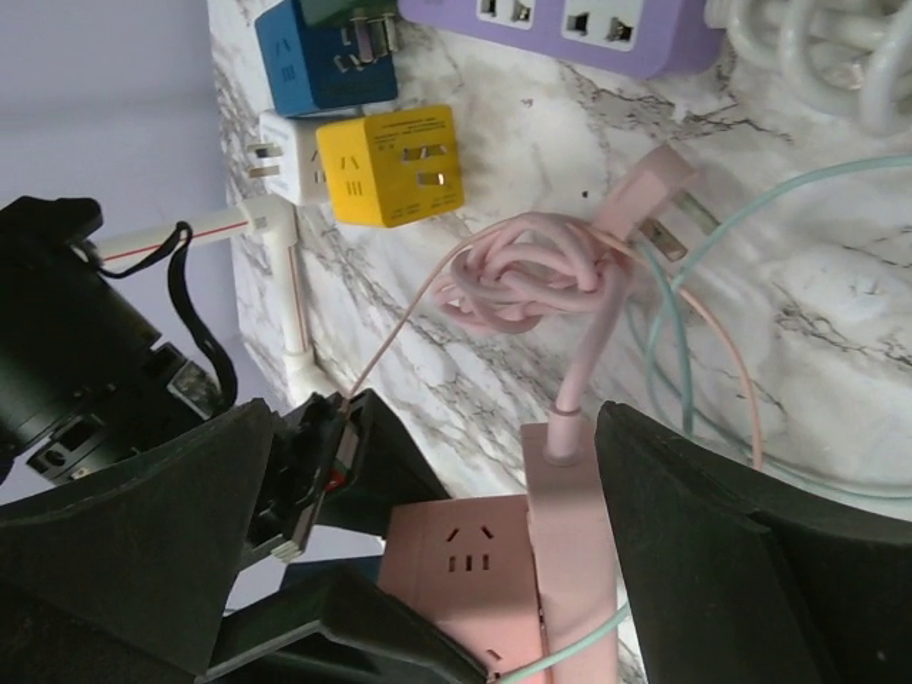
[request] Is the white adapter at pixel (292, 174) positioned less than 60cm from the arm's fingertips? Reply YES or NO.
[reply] YES.
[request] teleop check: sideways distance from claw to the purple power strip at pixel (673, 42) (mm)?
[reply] 77mm to the right.
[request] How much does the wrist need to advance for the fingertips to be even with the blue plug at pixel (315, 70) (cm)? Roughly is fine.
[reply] Roughly 25cm.
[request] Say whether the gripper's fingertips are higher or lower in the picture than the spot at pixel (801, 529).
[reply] Higher.
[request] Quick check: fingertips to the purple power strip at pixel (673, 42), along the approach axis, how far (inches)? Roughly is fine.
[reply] Roughly 4in.
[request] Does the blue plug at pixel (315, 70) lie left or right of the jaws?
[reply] Left.
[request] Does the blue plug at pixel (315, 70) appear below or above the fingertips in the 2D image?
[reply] Above.
